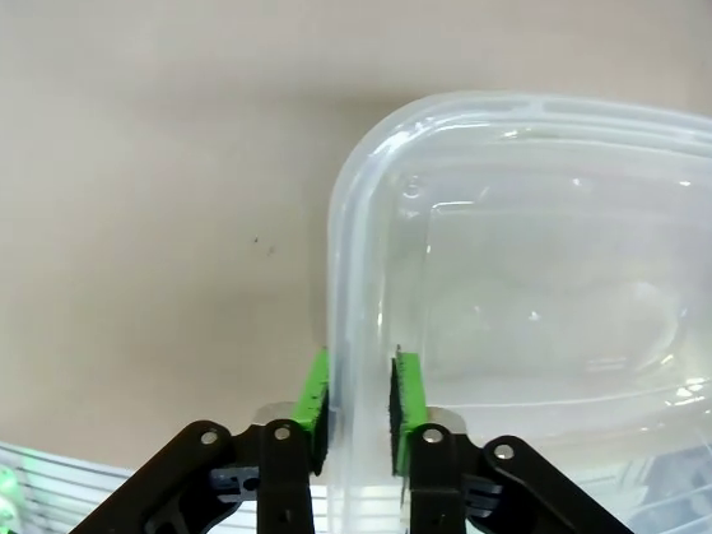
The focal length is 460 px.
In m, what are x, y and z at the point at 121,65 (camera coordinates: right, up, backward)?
(-0.109, 0.095, -0.183)

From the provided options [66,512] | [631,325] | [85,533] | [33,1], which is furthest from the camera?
[66,512]

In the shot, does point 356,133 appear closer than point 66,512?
Yes

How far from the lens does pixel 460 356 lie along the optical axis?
0.23 m

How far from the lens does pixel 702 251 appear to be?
219mm

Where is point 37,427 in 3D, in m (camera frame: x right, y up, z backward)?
(-0.213, -0.108, -0.245)

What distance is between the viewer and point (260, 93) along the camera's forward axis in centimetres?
19.2

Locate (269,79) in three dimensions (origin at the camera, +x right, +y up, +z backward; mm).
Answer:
(-38, 83, -191)

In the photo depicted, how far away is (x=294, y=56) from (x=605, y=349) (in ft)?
0.74

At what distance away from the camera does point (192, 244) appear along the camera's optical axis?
8.36 inches

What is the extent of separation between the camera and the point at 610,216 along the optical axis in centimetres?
21.0

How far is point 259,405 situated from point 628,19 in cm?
28.8

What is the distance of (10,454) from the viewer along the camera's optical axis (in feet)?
1.39

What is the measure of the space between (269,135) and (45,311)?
162 mm

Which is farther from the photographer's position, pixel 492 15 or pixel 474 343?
pixel 474 343

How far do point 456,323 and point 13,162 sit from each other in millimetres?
246

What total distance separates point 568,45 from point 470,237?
0.11 meters

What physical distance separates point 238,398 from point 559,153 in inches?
8.17

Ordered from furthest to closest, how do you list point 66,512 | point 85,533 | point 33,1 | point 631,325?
point 66,512, point 631,325, point 33,1, point 85,533

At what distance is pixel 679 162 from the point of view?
0.664 feet

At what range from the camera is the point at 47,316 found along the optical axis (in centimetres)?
22.0

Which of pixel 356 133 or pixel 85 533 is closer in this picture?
pixel 85 533

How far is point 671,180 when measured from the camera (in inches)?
8.07
